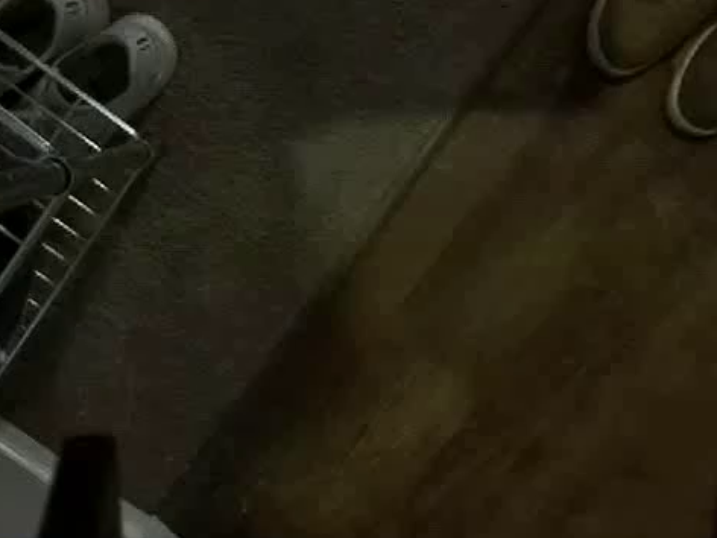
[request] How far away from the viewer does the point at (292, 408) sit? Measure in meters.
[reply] 1.54 m
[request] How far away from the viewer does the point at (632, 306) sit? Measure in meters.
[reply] 1.55 m
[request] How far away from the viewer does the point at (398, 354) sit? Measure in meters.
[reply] 1.54 m
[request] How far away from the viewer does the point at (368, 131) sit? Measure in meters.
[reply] 1.49 m
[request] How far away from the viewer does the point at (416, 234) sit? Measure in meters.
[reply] 1.51 m
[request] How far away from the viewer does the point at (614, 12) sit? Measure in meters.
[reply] 1.46 m
